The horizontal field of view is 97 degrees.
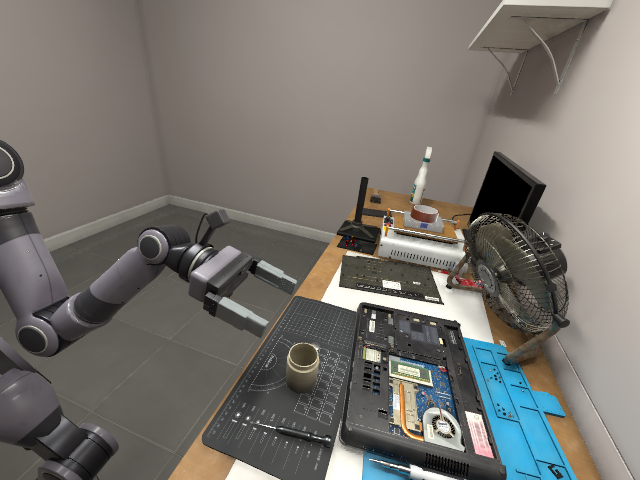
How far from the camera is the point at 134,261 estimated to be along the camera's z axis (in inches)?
17.64

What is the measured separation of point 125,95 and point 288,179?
4.814ft

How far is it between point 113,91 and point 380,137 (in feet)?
6.86

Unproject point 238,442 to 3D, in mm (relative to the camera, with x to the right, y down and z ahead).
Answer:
(-118, 292, 411)

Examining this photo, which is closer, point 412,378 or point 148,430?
point 412,378

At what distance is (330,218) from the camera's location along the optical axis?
97.49 inches

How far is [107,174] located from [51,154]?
40.2 centimetres

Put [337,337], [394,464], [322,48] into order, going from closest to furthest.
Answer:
[394,464] < [337,337] < [322,48]

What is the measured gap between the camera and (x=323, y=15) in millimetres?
1872

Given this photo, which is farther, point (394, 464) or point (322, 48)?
point (322, 48)

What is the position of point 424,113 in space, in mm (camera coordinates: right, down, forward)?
(704, -852, 1919)

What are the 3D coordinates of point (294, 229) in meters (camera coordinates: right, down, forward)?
(-0.235, -0.097, 2.627)

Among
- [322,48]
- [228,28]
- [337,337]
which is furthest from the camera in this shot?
[228,28]

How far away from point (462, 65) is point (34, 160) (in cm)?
278.9

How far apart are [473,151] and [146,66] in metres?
2.71

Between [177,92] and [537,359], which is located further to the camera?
[177,92]

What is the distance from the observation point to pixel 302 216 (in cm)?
255.8

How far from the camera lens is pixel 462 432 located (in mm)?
426

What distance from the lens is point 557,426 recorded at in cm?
48.3

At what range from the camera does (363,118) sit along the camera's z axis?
80.89 inches

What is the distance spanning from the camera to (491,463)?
0.39 meters

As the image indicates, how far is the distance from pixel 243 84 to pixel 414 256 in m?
2.05

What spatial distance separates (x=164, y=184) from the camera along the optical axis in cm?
289.1
